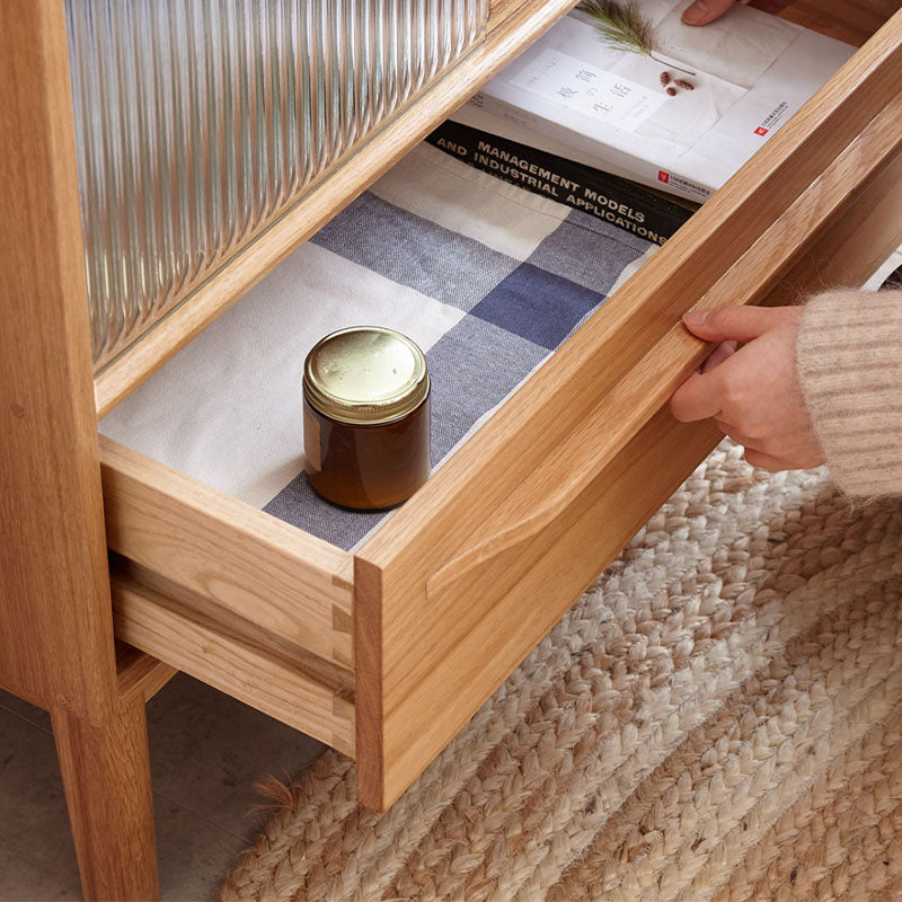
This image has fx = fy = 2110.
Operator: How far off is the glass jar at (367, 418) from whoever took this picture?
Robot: 117.4 cm.
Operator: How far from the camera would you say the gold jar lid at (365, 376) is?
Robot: 119.1 cm.
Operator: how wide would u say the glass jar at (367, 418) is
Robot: 7.0 cm.
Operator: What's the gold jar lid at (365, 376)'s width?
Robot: 7.0 cm.
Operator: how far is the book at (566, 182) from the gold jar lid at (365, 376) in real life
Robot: 31.4 cm.
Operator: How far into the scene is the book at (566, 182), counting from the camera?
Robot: 144.1 cm.
